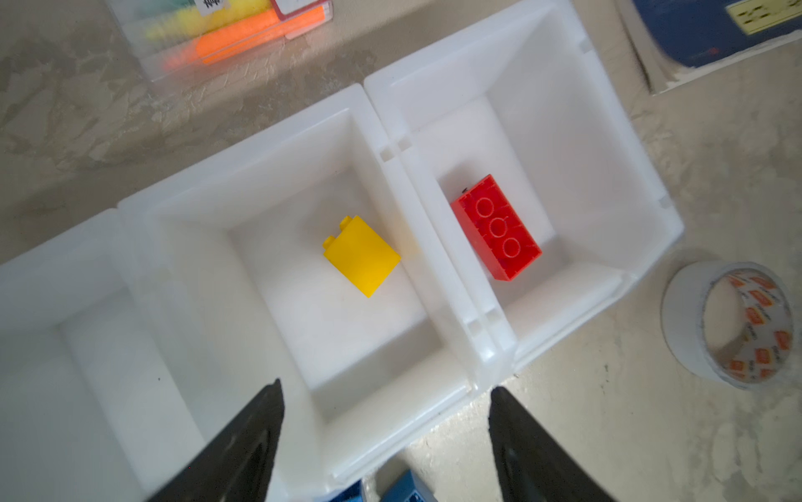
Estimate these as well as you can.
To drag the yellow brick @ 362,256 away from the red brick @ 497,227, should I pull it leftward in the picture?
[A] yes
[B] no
[A]
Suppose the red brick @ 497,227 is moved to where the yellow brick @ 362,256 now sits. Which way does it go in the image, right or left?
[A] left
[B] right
[A]
